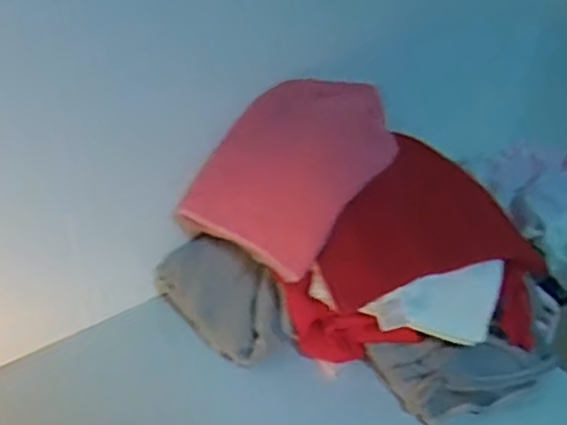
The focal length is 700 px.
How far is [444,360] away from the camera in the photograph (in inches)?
28.06

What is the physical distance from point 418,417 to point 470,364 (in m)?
0.077

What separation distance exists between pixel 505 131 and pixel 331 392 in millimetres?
487

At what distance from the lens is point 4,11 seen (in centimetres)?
91.0

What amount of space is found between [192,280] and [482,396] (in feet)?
1.079

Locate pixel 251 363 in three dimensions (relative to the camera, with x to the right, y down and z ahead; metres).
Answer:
(-0.033, 0.159, 0.739)

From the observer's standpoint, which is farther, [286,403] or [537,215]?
[537,215]

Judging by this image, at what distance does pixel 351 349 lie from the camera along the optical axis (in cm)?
74.7

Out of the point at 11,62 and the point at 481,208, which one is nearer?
the point at 481,208

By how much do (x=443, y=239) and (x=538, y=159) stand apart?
349 mm

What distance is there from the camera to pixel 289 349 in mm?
745

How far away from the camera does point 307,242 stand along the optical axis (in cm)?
69.7

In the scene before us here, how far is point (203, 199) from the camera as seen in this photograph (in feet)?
2.460

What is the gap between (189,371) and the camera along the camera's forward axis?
0.743 m

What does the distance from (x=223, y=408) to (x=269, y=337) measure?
0.086 meters

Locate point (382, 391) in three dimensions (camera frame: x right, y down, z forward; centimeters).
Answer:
(10.3, 18.5, 72.1)

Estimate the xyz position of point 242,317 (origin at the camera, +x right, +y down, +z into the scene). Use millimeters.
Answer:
(-43, 112, 750)

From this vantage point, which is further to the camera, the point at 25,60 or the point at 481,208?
the point at 25,60

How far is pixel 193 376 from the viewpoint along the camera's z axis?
2.420 ft

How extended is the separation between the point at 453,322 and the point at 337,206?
0.540 ft

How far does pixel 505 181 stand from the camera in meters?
1.024
